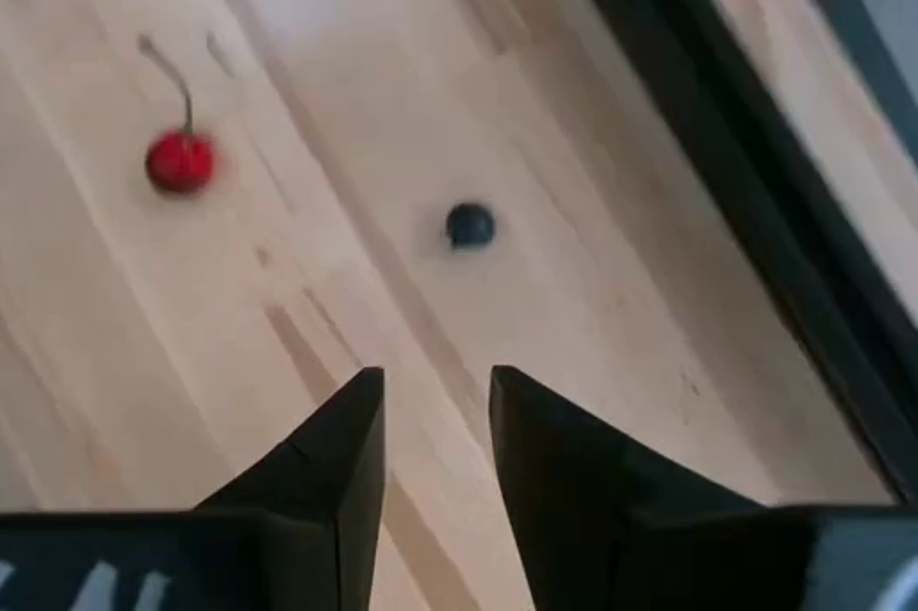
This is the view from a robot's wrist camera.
Prompt: If a divider were set up midway between the red cherry at (179, 161) and the dark berry, which compartment would the dark berry end up in, from the camera's view: left or right?
Response: right

Prompt: If the dark berry slid into the red cherry at (179, 161), which way would the red cherry at (179, 161) get knocked from the camera's view, left or right?
Response: left

